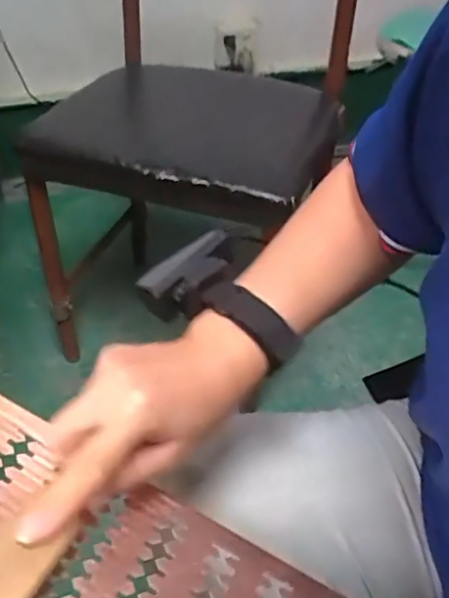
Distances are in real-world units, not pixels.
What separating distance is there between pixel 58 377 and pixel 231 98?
21.26 inches

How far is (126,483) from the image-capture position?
314 mm

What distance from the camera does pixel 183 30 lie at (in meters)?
1.276

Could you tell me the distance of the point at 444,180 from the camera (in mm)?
285

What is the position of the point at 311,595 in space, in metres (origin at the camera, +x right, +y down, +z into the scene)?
(0.047, 0.164, 0.340)

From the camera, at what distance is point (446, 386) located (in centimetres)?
27.5

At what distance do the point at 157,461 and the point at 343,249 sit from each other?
0.615ft

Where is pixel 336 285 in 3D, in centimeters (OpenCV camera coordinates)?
(7.4, -0.9, 41.1)

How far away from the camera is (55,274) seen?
0.908 m

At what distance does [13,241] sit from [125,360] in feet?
3.274

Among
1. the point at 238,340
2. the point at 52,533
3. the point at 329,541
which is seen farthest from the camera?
the point at 329,541

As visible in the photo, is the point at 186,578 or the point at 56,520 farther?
the point at 186,578

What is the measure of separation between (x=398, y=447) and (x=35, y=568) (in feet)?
1.017

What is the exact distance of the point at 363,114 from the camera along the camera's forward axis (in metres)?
1.172

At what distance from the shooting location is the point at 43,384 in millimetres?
1004

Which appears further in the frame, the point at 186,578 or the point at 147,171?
the point at 147,171

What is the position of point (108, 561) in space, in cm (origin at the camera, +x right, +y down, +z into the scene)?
(-6.2, 13.8, 31.6)

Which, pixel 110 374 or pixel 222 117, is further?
pixel 222 117

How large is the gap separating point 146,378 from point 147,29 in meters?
1.026

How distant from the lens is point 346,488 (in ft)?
1.470

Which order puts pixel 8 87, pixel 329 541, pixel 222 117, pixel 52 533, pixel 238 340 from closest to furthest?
pixel 52 533
pixel 238 340
pixel 329 541
pixel 222 117
pixel 8 87

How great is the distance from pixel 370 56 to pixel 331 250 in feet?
4.020

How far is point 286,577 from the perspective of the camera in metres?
0.342
